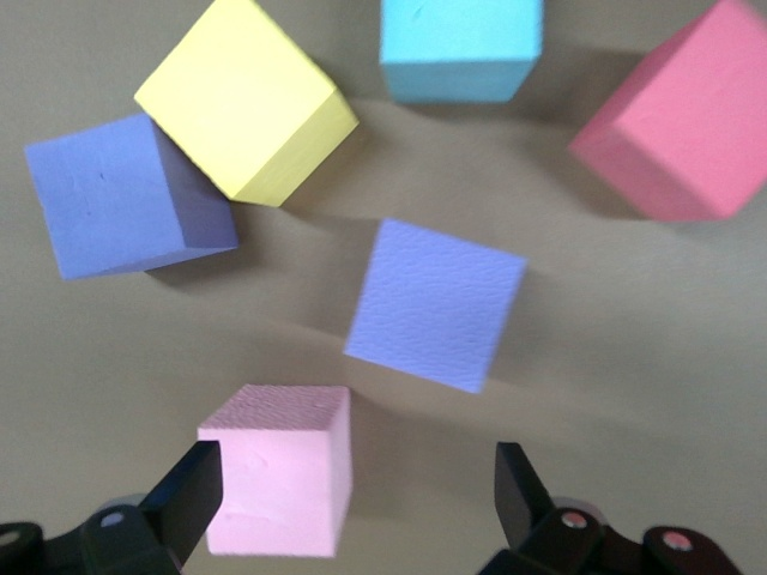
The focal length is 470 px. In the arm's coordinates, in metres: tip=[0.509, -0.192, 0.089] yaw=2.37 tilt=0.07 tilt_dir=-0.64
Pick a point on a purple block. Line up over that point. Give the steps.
Purple block: at (128, 206)
Spot straight below the gripper: (380, 386)
Gap right in the picture ≈ -0.101 m
Gap up in the picture ≈ 0.097 m
Picture right, in the arm's axes = (cos(yaw), sin(yaw)) = (cos(2.37), sin(2.37)) = (-0.717, 0.697)
Picture up, in the arm's axes = (-sin(yaw), cos(yaw)) = (-0.697, -0.717)
Move = gap right × picture right + gap up × picture up = -0.101 × (-0.717, 0.697) + 0.097 × (-0.697, -0.717) = (0.005, -0.140) m
Goal = tip + move = (0.509, -0.192) + (0.005, -0.140) = (0.514, -0.332) m
Length of the move = √(0.005² + (-0.140)²) = 0.140 m
Lined up already (within 0.02 m)? 0.140 ≥ 0.02, so no
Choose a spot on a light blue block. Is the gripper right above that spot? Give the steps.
Light blue block: at (438, 296)
Spot straight below the gripper: (380, 386)
Gap right in the picture ≈ 0.030 m
Gap up in the picture ≈ 0.057 m
Picture right, in the arm's axes = (cos(yaw), sin(yaw)) = (cos(2.37), sin(2.37)) = (-0.717, 0.697)
Picture up, in the arm's axes = (-sin(yaw), cos(yaw)) = (-0.697, -0.717)
Move = gap right × picture right + gap up × picture up = 0.030 × (-0.717, 0.697) + 0.057 × (-0.697, -0.717) = (-0.061, -0.020) m
Goal = tip + move = (0.509, -0.192) + (-0.061, -0.020) = (0.448, -0.212) m
Length of the move = √((-0.061)² + (-0.020)²) = 0.064 m
Lined up (within 0.02 m)? 0.064 ≥ 0.02, so no
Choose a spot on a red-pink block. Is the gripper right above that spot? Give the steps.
Red-pink block: at (677, 140)
Spot straight below the gripper: (380, 386)
Gap right in the picture ≈ 0.124 m
Gap up in the picture ≈ 0.116 m
Picture right, in the arm's axes = (cos(yaw), sin(yaw)) = (cos(2.37), sin(2.37)) = (-0.717, 0.697)
Picture up, in the arm's axes = (-sin(yaw), cos(yaw)) = (-0.697, -0.717)
Move = gap right × picture right + gap up × picture up = 0.124 × (-0.717, 0.697) + 0.116 × (-0.697, -0.717) = (-0.170, 0.003) m
Goal = tip + move = (0.509, -0.192) + (-0.170, 0.003) = (0.339, -0.189) m
Length of the move = √((-0.170)² + 0.003²) = 0.170 m
Lined up (within 0.02 m)? 0.170 ≥ 0.02, so no
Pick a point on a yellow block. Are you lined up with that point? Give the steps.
Yellow block: at (237, 96)
Spot straight below the gripper: (380, 386)
Gap right in the picture ≈ -0.050 m
Gap up in the picture ≈ 0.140 m
Picture right, in the arm's axes = (cos(yaw), sin(yaw)) = (cos(2.37), sin(2.37)) = (-0.717, 0.697)
Picture up, in the arm's axes = (-sin(yaw), cos(yaw)) = (-0.697, -0.717)
Move = gap right × picture right + gap up × picture up = -0.050 × (-0.717, 0.697) + 0.140 × (-0.697, -0.717) = (-0.062, -0.135) m
Goal = tip + move = (0.509, -0.192) + (-0.062, -0.135) = (0.447, -0.327) m
Length of the move = √((-0.062)² + (-0.135)²) = 0.149 m
Lined up (within 0.02 m)? 0.149 ≥ 0.02, so no
